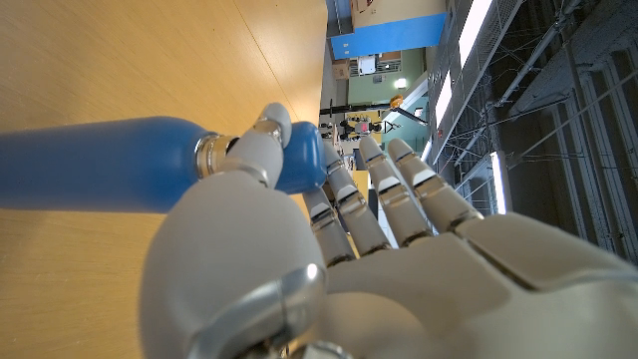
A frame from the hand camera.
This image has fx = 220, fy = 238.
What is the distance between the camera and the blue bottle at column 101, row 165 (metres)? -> Around 0.142 m.
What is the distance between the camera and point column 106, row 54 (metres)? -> Around 0.270 m.
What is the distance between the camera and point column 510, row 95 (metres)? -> Around 3.789 m.
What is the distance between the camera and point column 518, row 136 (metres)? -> Around 3.729 m.
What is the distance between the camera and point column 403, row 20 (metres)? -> Around 4.846 m.
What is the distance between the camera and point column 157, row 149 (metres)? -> Around 0.135 m.
